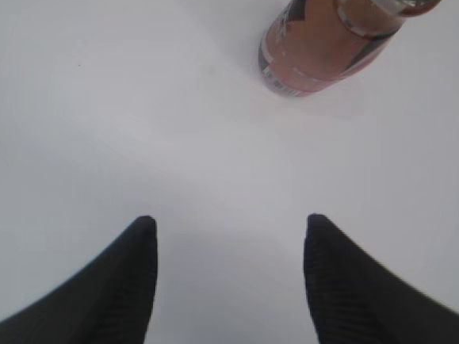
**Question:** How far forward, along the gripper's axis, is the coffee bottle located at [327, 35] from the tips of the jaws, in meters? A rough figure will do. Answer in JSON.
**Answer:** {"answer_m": 0.09}

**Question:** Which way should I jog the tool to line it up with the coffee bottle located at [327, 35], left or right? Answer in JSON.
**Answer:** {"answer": "right"}

